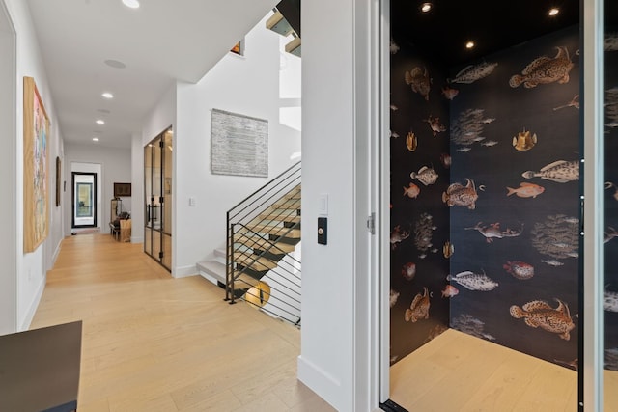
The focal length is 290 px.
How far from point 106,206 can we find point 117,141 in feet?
7.30

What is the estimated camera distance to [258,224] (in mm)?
4496

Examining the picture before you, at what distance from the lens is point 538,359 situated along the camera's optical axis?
2.03 meters

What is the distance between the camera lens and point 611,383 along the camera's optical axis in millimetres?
950

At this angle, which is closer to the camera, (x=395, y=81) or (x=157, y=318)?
(x=395, y=81)

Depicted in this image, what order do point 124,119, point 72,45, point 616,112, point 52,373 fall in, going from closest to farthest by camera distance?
1. point 52,373
2. point 616,112
3. point 72,45
4. point 124,119

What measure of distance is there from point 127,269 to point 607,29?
5.58 meters

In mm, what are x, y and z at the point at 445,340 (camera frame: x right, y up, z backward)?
(1096, -1076, -2330)

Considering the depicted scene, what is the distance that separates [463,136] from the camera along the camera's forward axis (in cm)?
242

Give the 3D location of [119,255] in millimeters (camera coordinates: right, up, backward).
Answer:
(-3811, -989, -5836)

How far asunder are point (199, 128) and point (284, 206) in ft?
5.90

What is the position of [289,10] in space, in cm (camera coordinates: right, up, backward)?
(-17, 166, -246)

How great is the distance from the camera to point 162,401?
163 cm

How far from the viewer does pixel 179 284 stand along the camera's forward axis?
3873mm

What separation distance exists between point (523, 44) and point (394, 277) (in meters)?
1.93

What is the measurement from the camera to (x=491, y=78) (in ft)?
7.43

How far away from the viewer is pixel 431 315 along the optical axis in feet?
7.52

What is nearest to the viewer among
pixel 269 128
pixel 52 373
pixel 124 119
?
pixel 52 373

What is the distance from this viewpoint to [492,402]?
63.9 inches

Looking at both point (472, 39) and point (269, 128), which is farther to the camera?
point (269, 128)

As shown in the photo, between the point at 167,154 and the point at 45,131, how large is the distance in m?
1.47

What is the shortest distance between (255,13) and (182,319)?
9.75 feet

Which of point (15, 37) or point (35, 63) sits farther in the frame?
point (35, 63)
